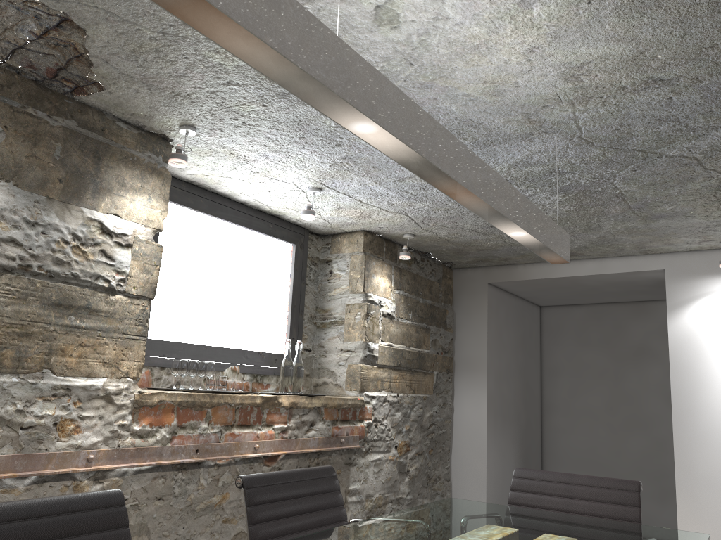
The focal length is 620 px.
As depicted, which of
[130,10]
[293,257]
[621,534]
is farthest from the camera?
[293,257]

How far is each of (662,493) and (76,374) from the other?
4.89m

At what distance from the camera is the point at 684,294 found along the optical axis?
13.8 feet

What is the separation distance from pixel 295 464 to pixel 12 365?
1599 mm

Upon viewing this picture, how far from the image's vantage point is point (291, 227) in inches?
157

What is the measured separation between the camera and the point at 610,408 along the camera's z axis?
5604 mm

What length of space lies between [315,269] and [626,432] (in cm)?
328

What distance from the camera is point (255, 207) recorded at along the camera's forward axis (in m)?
3.70

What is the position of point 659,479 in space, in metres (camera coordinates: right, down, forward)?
(2.53, 1.78, 5.29)

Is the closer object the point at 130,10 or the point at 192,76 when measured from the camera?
the point at 130,10

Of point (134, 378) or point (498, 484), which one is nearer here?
point (134, 378)

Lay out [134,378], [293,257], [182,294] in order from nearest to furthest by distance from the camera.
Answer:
[134,378] → [182,294] → [293,257]

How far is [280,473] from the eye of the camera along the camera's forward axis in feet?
6.70

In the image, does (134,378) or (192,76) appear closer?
(192,76)

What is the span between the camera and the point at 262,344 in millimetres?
3733

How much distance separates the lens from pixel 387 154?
1.40m

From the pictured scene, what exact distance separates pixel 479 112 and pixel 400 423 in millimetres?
2519

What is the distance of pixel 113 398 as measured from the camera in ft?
7.92

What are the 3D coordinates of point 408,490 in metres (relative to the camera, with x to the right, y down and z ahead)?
(0.33, 1.51, 4.26)

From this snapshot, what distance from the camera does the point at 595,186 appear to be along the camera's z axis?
3076 millimetres

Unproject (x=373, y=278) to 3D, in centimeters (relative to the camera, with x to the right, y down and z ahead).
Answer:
(9, 6, 409)

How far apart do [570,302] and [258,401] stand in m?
3.73

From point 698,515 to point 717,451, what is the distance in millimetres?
419
